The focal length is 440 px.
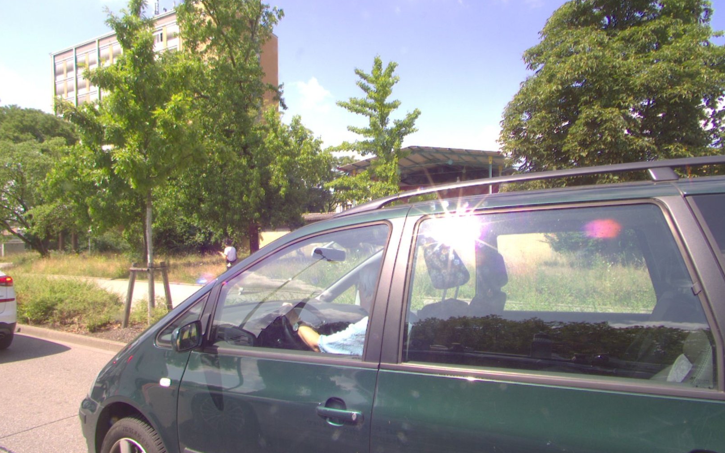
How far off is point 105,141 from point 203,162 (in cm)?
173

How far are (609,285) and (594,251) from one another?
16 cm

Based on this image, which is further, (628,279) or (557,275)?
(628,279)

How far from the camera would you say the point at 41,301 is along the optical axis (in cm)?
872

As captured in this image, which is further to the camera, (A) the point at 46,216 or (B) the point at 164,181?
(A) the point at 46,216

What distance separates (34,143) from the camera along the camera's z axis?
28975 millimetres

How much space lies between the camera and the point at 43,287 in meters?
9.26

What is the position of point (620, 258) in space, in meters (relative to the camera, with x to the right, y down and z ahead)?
(0.80, 0.10, 1.41)

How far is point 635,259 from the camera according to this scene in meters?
1.41

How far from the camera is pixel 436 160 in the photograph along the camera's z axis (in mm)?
49885

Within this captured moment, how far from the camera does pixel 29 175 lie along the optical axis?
1016 inches

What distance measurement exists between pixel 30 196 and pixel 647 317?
35917mm

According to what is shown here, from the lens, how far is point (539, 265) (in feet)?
4.74

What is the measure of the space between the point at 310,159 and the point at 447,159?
32925mm

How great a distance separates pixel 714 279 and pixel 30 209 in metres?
35.5

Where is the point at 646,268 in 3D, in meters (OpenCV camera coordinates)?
(0.89, 0.13, 1.43)

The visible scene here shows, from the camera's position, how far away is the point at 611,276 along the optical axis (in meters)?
1.36

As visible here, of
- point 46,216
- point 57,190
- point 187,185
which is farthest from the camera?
point 46,216

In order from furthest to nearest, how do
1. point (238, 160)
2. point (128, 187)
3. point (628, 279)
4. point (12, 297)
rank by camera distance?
1. point (238, 160)
2. point (128, 187)
3. point (12, 297)
4. point (628, 279)

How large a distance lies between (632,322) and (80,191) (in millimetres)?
20721

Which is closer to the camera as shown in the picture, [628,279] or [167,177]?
[628,279]

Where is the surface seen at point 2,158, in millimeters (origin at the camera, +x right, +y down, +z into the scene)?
(-23863, -4356, 28138)

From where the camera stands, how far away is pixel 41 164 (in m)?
25.9
